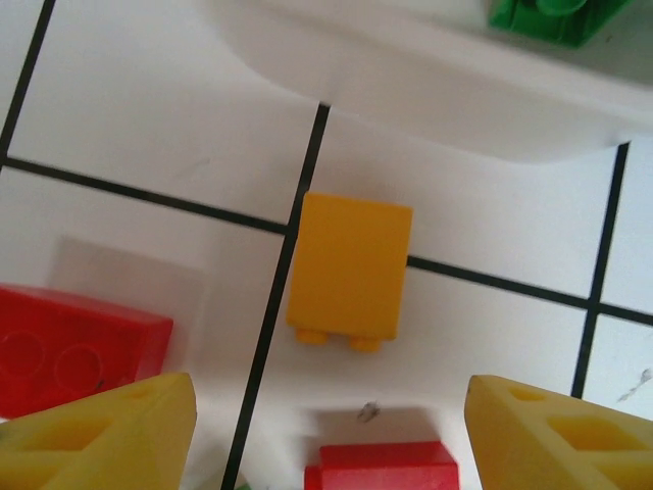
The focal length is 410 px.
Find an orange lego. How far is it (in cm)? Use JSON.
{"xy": [349, 267], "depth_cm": 11.4}
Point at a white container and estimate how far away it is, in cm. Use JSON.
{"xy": [408, 92], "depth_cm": 9.5}
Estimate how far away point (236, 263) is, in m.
0.129
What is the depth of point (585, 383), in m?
0.126
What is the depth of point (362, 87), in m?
0.104
